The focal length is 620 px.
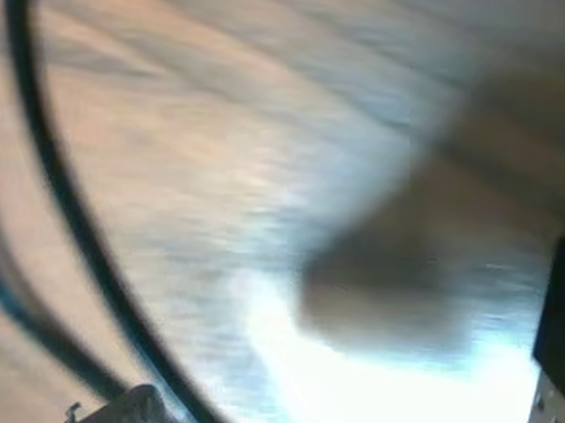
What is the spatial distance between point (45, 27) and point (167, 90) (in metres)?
0.032

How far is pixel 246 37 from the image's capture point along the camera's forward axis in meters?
0.114

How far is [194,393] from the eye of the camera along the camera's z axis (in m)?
0.141

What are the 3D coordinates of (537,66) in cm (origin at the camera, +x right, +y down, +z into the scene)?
(3.8, -2.2, 8.8)

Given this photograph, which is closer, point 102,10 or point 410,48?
point 410,48

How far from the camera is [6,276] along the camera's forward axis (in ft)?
0.538

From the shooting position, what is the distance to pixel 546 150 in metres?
0.090

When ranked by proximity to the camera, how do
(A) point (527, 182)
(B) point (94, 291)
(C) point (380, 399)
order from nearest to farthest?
1. (A) point (527, 182)
2. (C) point (380, 399)
3. (B) point (94, 291)

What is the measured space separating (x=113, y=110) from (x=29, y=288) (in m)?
0.054

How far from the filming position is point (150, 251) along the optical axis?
0.138m

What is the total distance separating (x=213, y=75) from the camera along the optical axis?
11.9 centimetres

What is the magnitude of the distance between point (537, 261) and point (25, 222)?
11.6 centimetres

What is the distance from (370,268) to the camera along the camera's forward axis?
0.111 metres

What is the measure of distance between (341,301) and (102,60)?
67mm

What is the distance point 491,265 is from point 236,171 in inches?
2.00

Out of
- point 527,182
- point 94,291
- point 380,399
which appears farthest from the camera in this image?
point 94,291

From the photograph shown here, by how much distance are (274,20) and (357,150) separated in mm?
26

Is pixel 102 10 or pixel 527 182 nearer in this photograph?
pixel 527 182

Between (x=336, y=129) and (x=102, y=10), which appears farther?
(x=102, y=10)

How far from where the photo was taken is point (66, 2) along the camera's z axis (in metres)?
0.134

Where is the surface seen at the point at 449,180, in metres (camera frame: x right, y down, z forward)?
(0.027, -0.005, 0.099)

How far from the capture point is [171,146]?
5.04 inches

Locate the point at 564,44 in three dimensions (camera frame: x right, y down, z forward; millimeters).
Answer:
(41, -25, 85)
